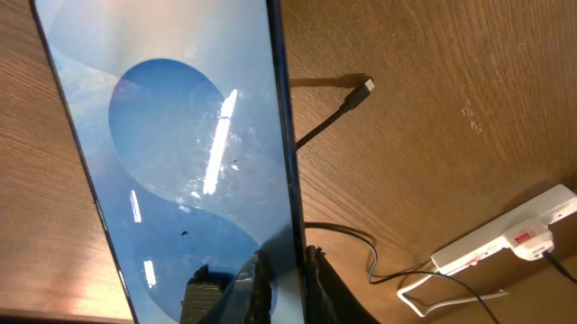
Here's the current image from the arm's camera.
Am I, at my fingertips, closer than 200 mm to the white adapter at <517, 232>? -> no
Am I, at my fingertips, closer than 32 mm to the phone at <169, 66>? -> no
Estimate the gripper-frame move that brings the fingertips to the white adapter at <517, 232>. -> right: 312 mm; down: 187 mm; forward: 242 mm
